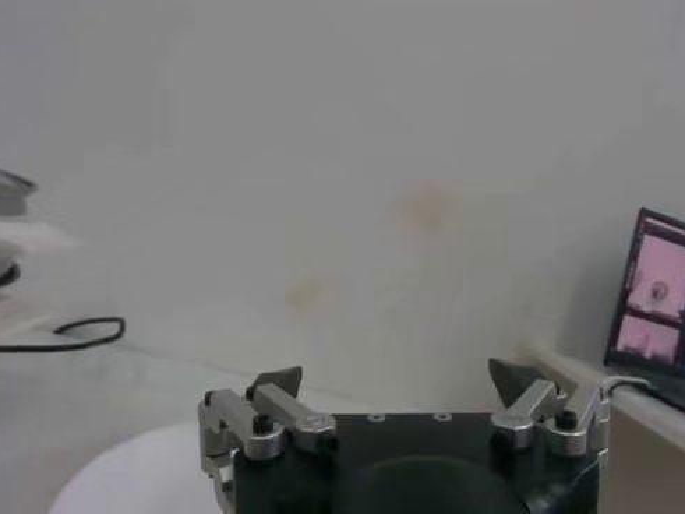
What distance separates the spot at [522, 247] from the camera? Round it.
Maybe 72cm.

What distance separates the spot at [309, 31] from the camera? Round it.
Maybe 67cm.

What distance separates the spot at [74, 289] from the camera? Round it.
Maybe 67cm.

What distance separates the spot at [4, 123] from the camera? Round it.
Maybe 65cm.

What distance separates the spot at [16, 334] from the camera? Round it.
Maybe 62cm.

What distance separates the spot at [374, 80] from the camera? Round it.
Maybe 68cm.

